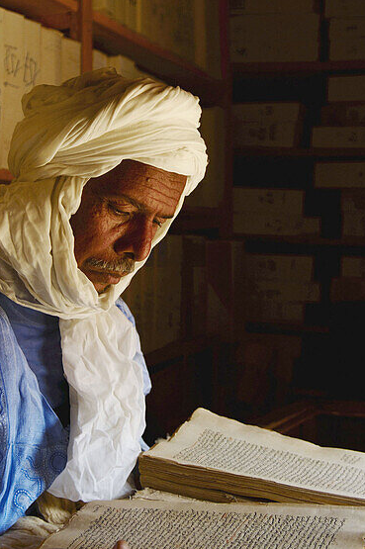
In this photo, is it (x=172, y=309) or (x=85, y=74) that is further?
(x=172, y=309)

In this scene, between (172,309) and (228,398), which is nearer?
(172,309)

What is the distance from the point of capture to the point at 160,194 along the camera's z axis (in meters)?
1.12

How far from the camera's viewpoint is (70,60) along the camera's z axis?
6.14ft

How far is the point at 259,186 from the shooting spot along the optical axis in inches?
135

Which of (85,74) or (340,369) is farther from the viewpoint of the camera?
(340,369)

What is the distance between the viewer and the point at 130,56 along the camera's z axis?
8.15 ft

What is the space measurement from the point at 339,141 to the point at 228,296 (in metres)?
0.70

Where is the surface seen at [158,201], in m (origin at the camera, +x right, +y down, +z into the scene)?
(-0.03, -0.10, 1.12)

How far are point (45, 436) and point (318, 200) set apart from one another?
97.3 inches

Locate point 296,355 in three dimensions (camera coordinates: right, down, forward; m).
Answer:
(0.42, 0.30, 3.17)

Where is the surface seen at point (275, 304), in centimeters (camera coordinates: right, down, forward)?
(35, 11, 321)

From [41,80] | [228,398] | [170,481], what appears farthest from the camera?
[228,398]

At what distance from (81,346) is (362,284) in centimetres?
216

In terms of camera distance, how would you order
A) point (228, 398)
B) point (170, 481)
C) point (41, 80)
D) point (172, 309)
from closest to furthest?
point (170, 481) < point (41, 80) < point (172, 309) < point (228, 398)

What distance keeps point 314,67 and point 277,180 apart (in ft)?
1.64

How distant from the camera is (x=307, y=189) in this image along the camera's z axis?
3345mm

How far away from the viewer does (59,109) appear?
107 centimetres

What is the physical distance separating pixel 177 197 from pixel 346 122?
207cm

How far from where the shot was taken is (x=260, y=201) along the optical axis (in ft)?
10.5

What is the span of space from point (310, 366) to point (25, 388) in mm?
2272

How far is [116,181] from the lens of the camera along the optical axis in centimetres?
108

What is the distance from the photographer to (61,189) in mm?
1041
